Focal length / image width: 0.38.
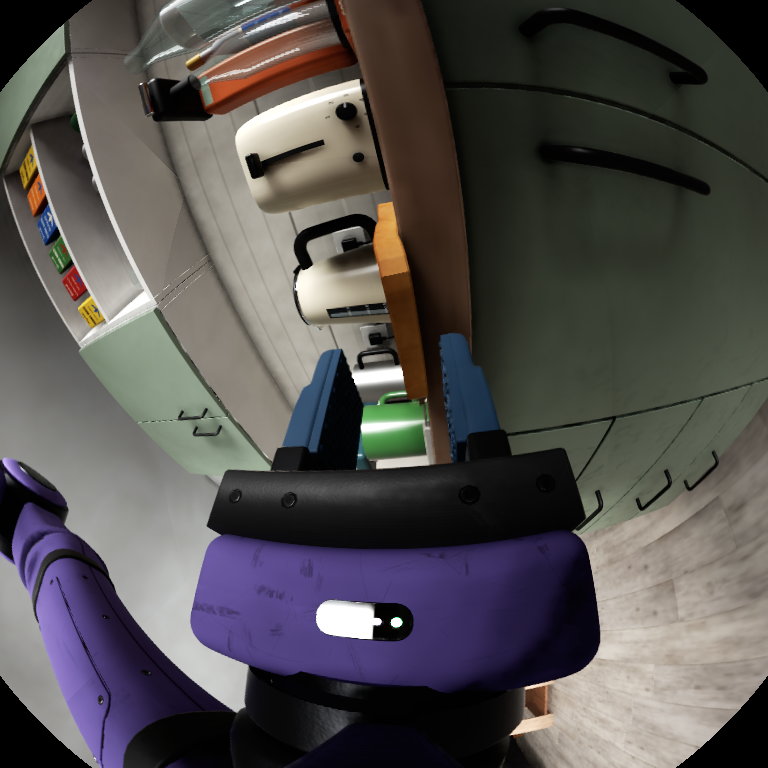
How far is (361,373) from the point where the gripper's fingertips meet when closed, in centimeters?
44.9

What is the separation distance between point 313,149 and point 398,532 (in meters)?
0.37

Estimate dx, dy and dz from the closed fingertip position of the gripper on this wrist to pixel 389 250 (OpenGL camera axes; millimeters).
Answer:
(-4, 54, 12)

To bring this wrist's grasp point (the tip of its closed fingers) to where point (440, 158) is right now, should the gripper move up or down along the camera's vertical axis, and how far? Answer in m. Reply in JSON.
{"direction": "up", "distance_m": 0.100}

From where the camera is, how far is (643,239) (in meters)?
0.13

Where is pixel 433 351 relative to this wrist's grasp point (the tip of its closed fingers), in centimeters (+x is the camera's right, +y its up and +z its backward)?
(2.6, 1.7, -5.4)

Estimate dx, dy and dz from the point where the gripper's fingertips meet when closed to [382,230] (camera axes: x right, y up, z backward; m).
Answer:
(-0.007, 0.078, -0.010)

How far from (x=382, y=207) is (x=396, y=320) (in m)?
0.09

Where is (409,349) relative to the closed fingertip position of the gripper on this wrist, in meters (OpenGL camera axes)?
(0.007, 0.013, -0.016)

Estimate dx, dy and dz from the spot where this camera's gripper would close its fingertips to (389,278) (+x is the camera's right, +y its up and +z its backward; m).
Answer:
(-0.004, 0.041, 0.012)

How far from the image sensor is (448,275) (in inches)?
5.84

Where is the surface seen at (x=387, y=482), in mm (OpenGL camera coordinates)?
(1, -23, -65)

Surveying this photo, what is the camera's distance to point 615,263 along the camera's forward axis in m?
0.15

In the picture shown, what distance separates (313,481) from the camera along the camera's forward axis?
69 mm

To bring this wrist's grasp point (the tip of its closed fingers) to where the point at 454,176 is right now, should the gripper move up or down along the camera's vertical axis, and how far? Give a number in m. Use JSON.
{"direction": "up", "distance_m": 0.094}

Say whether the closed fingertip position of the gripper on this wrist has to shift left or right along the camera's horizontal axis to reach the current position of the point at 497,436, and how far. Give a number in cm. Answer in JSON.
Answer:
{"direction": "right", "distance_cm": 2.4}

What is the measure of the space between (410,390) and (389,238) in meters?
0.09

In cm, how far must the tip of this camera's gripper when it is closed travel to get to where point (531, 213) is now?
13.2

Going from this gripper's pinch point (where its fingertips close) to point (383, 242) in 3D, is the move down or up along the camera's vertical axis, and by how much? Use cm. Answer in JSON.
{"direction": "up", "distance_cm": 6.1}

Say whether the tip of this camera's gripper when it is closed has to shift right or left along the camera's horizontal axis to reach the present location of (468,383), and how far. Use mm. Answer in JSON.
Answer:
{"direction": "right", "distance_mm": 21}
